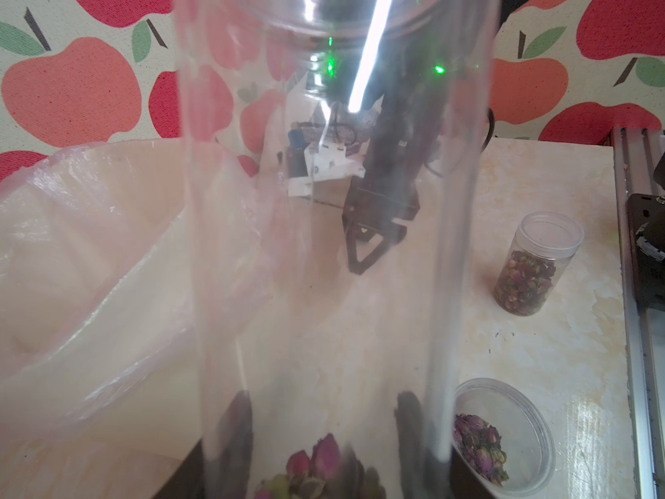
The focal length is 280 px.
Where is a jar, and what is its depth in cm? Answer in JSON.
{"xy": [549, 236], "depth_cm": 28.6}
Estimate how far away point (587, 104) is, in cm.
55.3
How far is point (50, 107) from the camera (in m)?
0.421
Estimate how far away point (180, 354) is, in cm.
15.8
